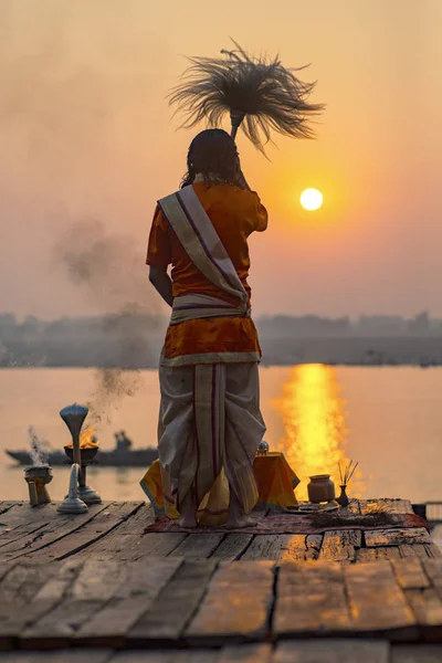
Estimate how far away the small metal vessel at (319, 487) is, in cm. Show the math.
Edge pixels: (318, 474), (318, 503)
True span: about 18.4 cm
Span in pixels = 503 - 474 = 29 px
Focal length: about 1120 px
Depth = focal length * true span / span in pixels = 1120 * 18.4 / 29 = 710.6 cm
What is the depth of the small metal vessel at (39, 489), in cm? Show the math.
Edge pixels: (38, 465), (38, 506)
True span: about 27.5 cm
Span in pixels = 506 - 465 = 41 px
Depth = focal length * true span / span in pixels = 1120 * 27.5 / 41 = 751.2 cm
